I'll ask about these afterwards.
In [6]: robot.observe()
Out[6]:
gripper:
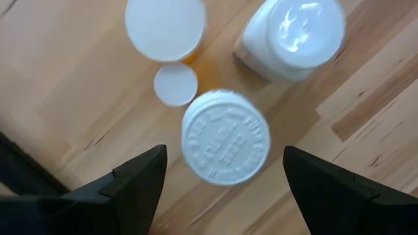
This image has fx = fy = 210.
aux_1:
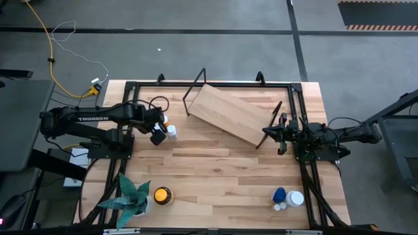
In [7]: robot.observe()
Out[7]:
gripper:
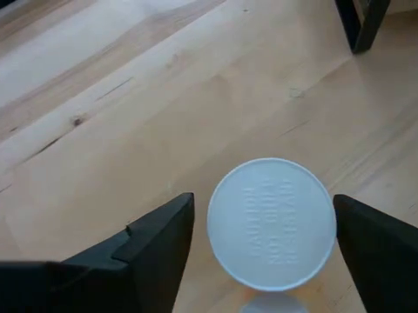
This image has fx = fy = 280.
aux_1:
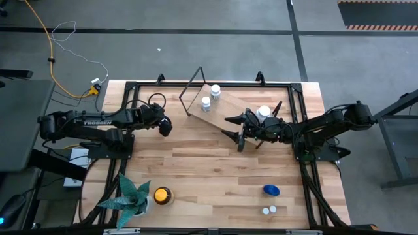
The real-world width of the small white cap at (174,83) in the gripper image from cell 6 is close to 29 millimetres.
